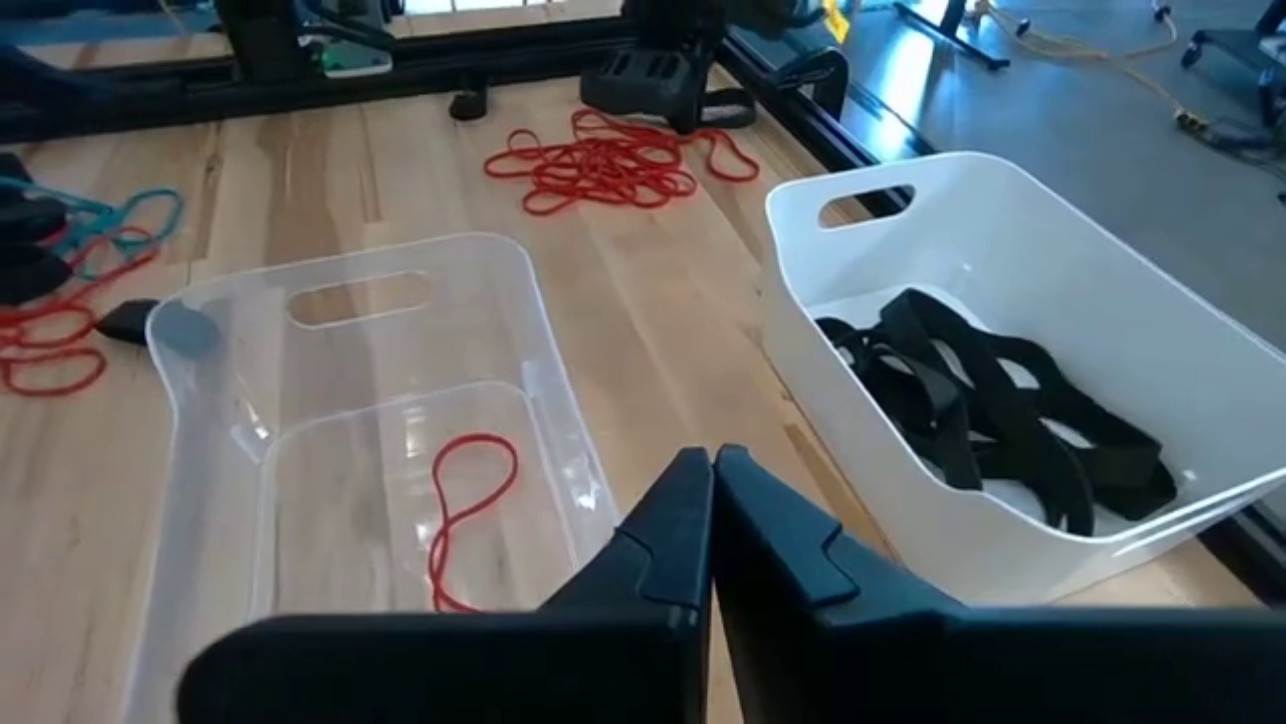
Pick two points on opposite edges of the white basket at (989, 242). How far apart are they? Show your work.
Physical span ≈ 15.3 cm
Opposite edges: (837, 459), (1146, 260)
Span in pixels = √((1146 − 837)² + (459 − 260)²) = 368 px
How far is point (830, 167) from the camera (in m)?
0.47
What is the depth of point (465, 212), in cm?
42.1
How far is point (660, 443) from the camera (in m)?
0.30
